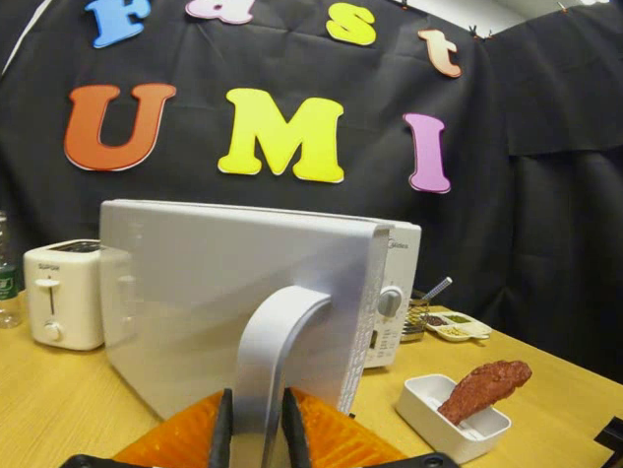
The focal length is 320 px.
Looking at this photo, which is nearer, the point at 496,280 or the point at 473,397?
the point at 473,397

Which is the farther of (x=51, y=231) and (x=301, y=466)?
(x=51, y=231)

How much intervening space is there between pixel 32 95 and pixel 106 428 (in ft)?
2.98

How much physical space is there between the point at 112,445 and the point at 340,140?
0.85 metres

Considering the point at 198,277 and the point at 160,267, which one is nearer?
the point at 198,277

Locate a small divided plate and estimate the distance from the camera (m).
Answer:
(459, 326), 0.580 m

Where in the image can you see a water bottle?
[1,271]

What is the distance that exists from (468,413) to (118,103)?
0.94 metres

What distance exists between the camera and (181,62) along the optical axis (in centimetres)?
68.3

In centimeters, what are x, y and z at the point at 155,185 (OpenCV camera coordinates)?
(-36.4, -13.5, 67.3)

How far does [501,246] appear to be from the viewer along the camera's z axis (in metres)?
0.95

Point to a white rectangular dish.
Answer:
(427,404)

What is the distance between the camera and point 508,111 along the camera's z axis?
37.31 inches

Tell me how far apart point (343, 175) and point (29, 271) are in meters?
0.74

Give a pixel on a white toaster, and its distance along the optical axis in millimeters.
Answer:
[64,305], 299 millimeters

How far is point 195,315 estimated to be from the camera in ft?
0.56

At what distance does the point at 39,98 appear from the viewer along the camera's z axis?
52.6 cm

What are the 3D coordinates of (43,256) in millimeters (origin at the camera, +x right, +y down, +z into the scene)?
(-335, 28, 291)

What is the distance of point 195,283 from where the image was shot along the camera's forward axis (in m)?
0.17

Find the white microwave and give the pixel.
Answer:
(394,297)

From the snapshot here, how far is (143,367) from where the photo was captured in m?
0.22

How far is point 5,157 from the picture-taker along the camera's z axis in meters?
0.49
